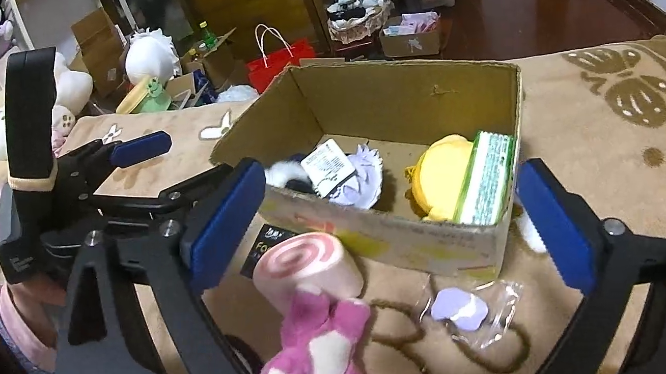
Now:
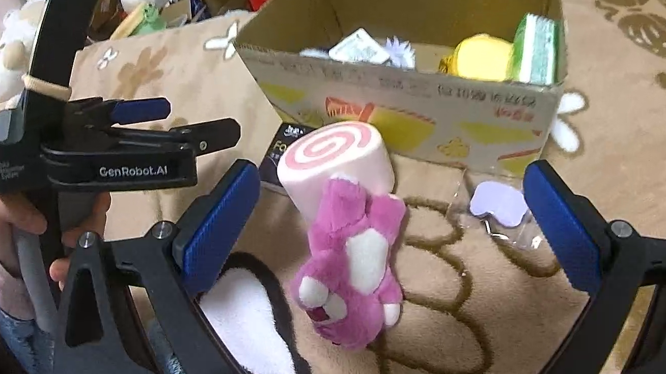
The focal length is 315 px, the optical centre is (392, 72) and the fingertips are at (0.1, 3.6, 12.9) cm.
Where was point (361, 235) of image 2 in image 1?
[324, 336]
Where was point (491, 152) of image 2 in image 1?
[449, 264]
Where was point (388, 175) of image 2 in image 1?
[355, 281]
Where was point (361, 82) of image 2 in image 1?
[315, 210]
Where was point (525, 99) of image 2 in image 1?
[462, 236]
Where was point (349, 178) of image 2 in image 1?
[312, 289]
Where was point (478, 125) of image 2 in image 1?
[427, 247]
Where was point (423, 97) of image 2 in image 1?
[371, 227]
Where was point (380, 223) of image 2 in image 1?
[342, 327]
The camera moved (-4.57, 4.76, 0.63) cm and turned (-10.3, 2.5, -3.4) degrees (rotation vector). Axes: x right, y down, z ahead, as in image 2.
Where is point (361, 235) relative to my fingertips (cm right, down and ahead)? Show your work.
In image 1: (324, 336)
Lens distortion: too large to triangulate
Depth ≈ 17.5 cm
Right of the camera ≈ -1.9 cm
Down from the camera ≈ 10.1 cm
Offset = (right, down, depth) - fingertips = (-1.9, 10.1, 17.5) - (0.1, 3.6, 12.9) = (-2.0, 6.5, 4.6) cm
Between the fingers? no
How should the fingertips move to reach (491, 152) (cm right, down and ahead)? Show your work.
In image 1: (449, 264)
Lens distortion: significant, but it mostly cancels in the depth
With the camera's turn undone = (449, 264) rotated by (10.3, -2.5, 3.4) degrees = (422, 195)
Disparity in x = 422 - 491 = -69 px
Pixels from centre = 422 - 392 = 30 px
Depth = (focal length · move right - pixels from centre · move ahead) / disparity = (315 · (-4.57) - 30 · 0.63) / (-69) = (-1439.55 - 18.9) / (-69) = -1458.45 / (-69) = 21.1 cm
Right of the camera ≈ 7.1 cm
Down from the camera ≈ 5.7 cm
Offset = (right, down, depth) - fingertips = (7.1, 5.7, 21.1) - (0.1, 3.6, 12.9) = (7.0, 2.1, 8.2) cm
Between the fingers? no
